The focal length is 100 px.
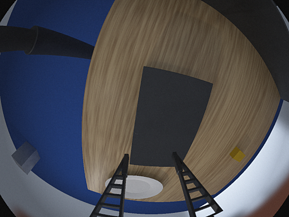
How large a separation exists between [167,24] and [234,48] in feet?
0.603

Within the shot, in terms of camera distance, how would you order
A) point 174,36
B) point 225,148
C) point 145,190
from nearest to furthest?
point 174,36, point 225,148, point 145,190

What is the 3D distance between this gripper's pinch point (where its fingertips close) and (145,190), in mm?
341

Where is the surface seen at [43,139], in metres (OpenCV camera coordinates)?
(-2.002, 0.614, 1.316)

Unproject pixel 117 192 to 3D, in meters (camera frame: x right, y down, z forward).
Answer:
(-0.116, 0.358, 0.332)

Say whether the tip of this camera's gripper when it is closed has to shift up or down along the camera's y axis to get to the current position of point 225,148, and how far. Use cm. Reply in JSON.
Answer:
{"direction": "down", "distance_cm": 8.2}

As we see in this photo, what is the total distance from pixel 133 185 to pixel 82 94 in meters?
1.098

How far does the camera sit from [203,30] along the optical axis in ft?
0.513

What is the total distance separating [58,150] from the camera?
139.7 cm

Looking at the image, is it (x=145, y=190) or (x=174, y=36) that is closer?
(x=174, y=36)

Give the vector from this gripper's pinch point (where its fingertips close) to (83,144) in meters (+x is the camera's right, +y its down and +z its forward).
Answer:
(-0.183, 0.041, 0.122)

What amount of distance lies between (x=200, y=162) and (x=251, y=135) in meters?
0.274

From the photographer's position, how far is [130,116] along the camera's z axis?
0.221 metres

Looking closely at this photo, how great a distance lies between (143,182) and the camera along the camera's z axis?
12.22 inches

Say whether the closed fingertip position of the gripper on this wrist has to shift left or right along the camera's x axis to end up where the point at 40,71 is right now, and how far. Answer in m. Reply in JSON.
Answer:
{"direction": "left", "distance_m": 1.498}

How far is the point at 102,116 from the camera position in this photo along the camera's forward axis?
0.220 metres

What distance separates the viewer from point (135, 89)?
0.202m

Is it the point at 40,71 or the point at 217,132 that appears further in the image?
the point at 40,71

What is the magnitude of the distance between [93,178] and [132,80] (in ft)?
1.303

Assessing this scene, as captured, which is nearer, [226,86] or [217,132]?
[226,86]

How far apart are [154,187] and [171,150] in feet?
0.845

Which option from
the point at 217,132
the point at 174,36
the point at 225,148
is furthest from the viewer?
the point at 225,148

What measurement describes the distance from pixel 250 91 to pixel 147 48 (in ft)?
1.098

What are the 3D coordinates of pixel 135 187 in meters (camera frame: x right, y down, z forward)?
(-0.034, 0.306, 0.325)

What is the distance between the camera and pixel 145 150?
0.606ft

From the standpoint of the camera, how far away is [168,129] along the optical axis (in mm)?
169

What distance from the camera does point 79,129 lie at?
122.1cm
